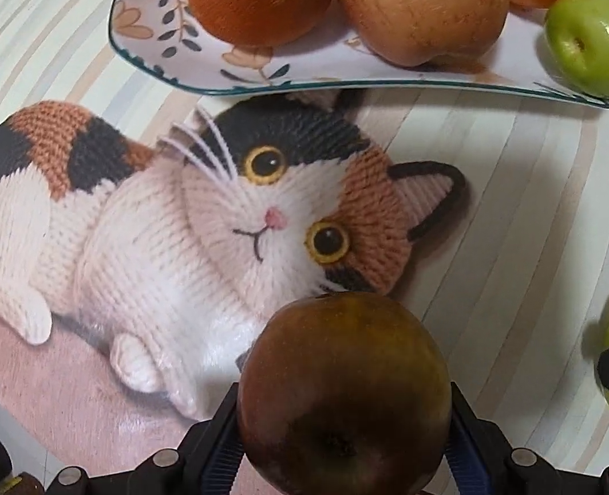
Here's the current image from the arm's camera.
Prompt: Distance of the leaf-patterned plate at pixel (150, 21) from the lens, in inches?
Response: ~4.9 in

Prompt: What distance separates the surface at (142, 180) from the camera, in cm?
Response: ~13.4 cm

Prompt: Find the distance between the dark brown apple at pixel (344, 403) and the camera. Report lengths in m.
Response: ~0.063 m

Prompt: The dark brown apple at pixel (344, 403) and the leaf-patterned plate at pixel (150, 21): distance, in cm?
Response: ~16.9 cm

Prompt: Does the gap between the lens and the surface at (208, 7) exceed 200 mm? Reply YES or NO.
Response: NO

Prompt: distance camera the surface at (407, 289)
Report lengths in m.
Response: ~0.128 m

